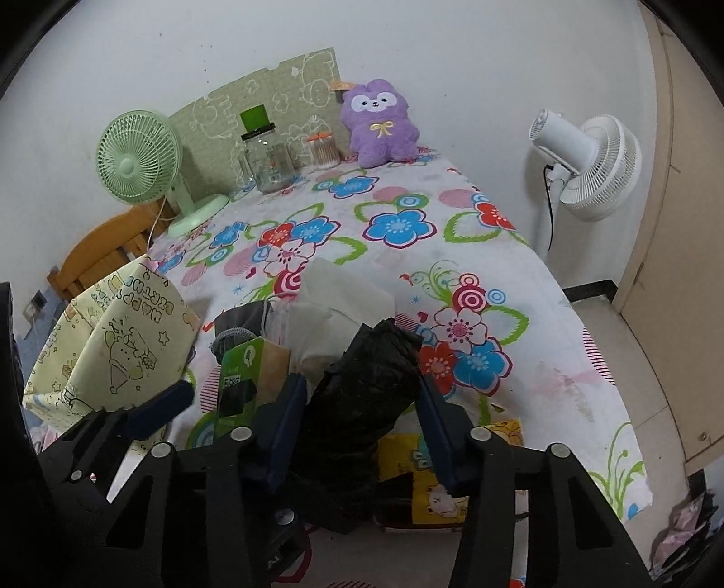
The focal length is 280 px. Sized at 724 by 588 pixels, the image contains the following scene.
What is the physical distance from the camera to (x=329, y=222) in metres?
0.348

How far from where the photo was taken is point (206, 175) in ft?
1.973

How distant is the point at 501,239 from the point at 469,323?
11.7 centimetres

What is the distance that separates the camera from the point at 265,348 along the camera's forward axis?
140 millimetres

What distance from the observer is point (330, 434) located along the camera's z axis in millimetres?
108

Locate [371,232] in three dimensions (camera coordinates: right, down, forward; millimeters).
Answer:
(13, -88, 306)

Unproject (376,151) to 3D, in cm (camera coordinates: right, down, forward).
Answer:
(3.1, -29.7, 46.0)

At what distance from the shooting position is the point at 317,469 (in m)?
0.107

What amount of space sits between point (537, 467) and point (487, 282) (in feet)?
0.576

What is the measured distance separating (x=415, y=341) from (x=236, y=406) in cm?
9.5

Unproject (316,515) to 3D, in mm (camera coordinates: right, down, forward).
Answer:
(-20, 94, 101)

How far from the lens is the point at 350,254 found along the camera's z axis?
0.931 ft

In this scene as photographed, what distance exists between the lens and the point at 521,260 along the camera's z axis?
0.221 m

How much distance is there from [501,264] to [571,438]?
0.524 feet

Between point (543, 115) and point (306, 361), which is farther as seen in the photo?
point (543, 115)

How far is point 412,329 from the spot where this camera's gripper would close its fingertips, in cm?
8.1

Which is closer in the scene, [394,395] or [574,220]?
[394,395]

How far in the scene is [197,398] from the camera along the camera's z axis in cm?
19.7

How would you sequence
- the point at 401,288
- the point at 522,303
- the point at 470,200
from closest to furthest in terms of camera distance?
the point at 522,303 → the point at 401,288 → the point at 470,200

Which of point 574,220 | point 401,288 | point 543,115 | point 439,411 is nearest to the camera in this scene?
point 439,411

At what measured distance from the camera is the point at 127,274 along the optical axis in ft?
0.667

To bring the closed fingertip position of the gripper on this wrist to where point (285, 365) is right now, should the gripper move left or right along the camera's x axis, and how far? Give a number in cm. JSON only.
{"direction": "left", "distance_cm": 4.1}

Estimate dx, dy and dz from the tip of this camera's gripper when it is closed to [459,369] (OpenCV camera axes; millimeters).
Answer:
(62, 1, 38)

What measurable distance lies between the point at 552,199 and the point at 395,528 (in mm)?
704

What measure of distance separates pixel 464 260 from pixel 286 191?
40.0 centimetres

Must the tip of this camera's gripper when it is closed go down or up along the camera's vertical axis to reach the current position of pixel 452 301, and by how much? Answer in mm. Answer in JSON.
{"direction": "up", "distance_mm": 43}

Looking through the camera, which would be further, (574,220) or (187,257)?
(574,220)
